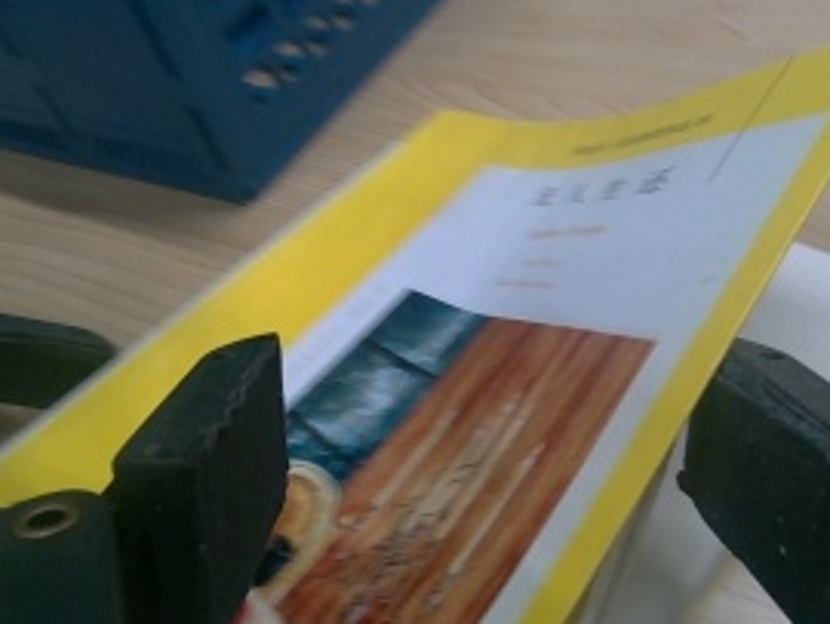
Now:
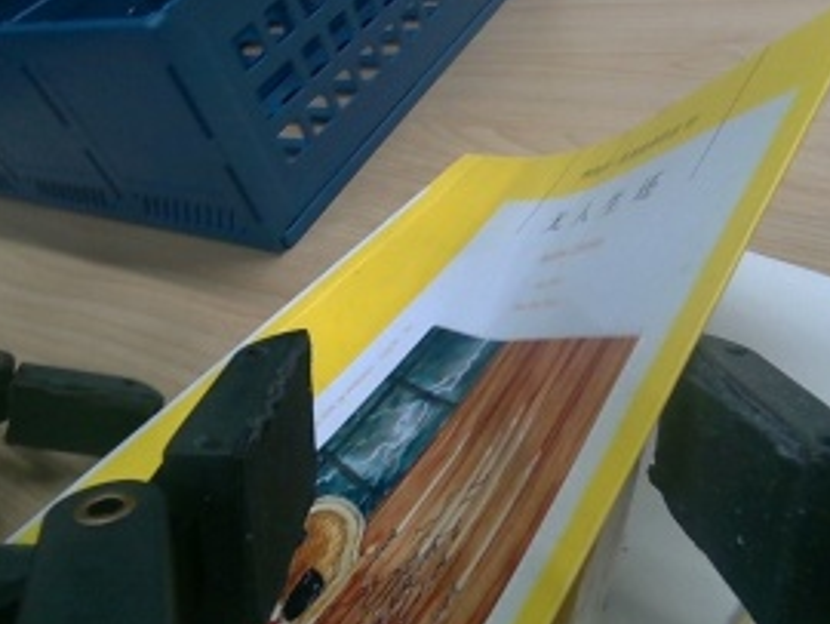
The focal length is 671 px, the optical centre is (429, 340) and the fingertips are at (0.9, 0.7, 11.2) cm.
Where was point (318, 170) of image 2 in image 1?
[288, 120]
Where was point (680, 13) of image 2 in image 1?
out of view
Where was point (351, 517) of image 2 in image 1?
[324, 485]
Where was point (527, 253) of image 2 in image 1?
[512, 225]
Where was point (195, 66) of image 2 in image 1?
out of view
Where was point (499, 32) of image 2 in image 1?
out of view
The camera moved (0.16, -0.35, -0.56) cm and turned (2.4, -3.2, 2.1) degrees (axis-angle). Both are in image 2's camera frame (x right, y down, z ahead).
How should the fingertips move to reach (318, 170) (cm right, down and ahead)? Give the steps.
Match in image 1: (288, 120)
Lens distortion: small
With the camera's turn undone = (288, 120) rotated by (-2.4, 3.2, -2.1) degrees = (321, 157)
Disparity in y = 157 - 170 = -13 px
Pixels from centre = 157 - 340 = -183 px
Depth = (focal length × move down - pixels from centre × move ahead) / disparity = (671 × (-0.35) - (-183) × (-0.56)) / (-13) = (-234.85 - 102.48) / (-13) = -337.33 / (-13) = 25.9 cm
Right of the camera = (x - centre x) × depth / focal length = (318 - 429) × 25.9 / 671 = -4.3 cm
Down from the camera = (y - centre y) × depth / focal length = (170 - 340) × 25.9 / 671 = -6.6 cm
From the fingertips = (right, down, depth) - fingertips = (-4.3, -6.6, 25.9) - (0.9, 0.7, 11.2) = (-5.2, -7.3, 14.7) cm
Is that point where the fingertips would close? no
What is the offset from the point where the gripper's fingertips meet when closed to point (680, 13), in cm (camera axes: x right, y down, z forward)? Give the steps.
Match in image 1: out of view, so can't triangulate
Estimated depth ≈ 28.6 cm
Right of the camera ≈ 10.8 cm
Down from the camera ≈ -14.1 cm
From the fingertips = (right, down, depth) - fingertips = (10.8, -14.1, 28.6) - (0.9, 0.7, 11.2) = (9.9, -14.8, 17.4) cm
Is that point where the fingertips would close? no
